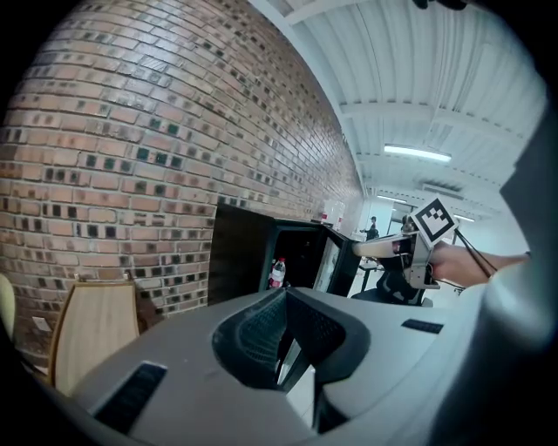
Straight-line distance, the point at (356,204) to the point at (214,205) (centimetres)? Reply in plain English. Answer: 429.9 cm or so.
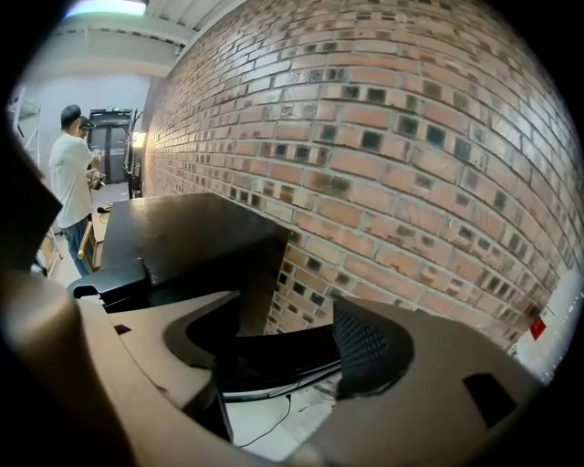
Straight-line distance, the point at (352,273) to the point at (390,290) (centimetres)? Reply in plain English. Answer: 11.5 cm or so.
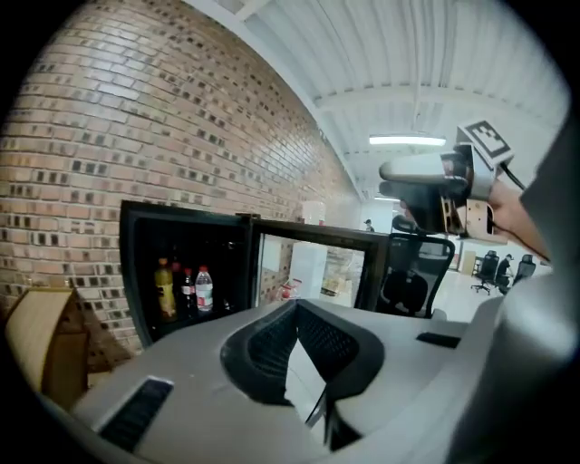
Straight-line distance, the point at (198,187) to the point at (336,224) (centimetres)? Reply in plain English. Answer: 254.3 cm or so.
